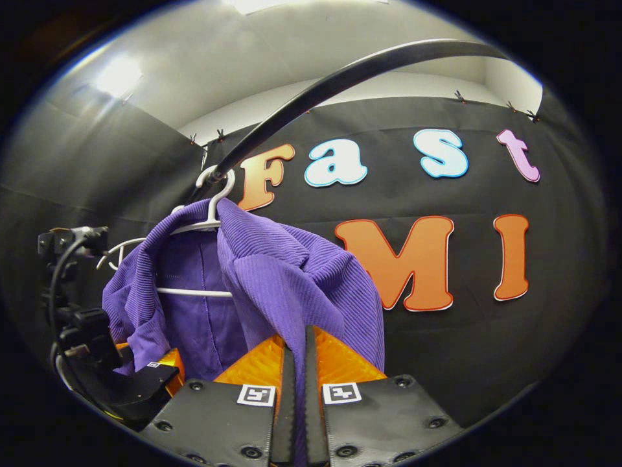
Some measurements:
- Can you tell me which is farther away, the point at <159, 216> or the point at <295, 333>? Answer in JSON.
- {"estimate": "point at <159, 216>"}
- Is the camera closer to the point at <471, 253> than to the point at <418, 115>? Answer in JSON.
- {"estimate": true}
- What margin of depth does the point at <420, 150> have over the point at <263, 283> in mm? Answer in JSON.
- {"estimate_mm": 507}
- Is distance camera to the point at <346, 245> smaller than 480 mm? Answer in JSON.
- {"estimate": false}
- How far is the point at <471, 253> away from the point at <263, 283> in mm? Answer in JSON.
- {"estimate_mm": 606}
